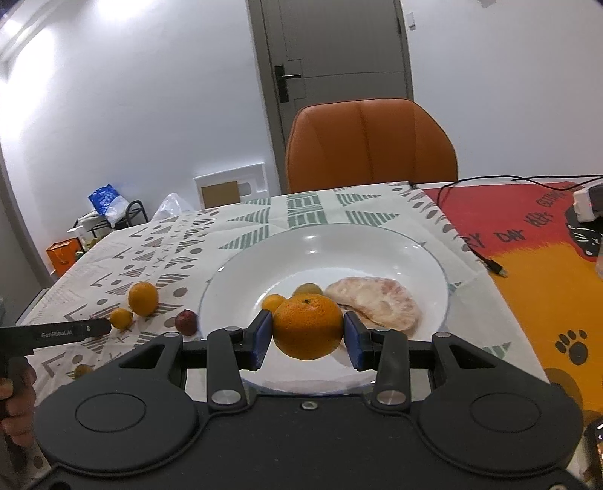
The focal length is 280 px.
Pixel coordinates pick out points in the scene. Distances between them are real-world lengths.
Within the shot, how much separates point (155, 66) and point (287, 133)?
997 millimetres

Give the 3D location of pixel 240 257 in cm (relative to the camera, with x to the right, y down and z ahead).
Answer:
(-7.1, 0.9, 28.4)

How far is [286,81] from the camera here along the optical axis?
1.420 m

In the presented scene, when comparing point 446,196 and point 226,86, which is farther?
point 226,86

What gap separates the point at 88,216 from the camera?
158.6 cm

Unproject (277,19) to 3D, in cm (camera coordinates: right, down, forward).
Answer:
(-18.3, -132.3, 121.3)

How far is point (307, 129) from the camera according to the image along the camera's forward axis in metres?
0.682

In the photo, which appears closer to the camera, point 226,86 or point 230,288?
point 230,288

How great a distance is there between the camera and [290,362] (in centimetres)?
20.0

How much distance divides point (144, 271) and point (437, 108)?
4.828 ft

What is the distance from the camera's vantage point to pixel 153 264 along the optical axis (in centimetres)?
37.3

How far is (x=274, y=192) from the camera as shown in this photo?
5.740ft

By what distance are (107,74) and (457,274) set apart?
2.182m

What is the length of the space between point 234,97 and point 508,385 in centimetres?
175.0

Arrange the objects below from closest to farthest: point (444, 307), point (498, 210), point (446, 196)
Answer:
point (444, 307) → point (498, 210) → point (446, 196)

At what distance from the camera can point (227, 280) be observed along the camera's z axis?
0.261m

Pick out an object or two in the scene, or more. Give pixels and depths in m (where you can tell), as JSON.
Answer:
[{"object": "greenish fruit", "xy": [308, 290]}, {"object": "orange chair", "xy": [371, 145], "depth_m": 0.740}, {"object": "small yellowish fruit", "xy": [82, 371]}, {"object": "red-yellow mat", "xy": [527, 271], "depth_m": 0.249}, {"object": "small orange fruit", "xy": [273, 301]}, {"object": "white adapter", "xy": [586, 205]}]

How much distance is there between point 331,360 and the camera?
198 millimetres
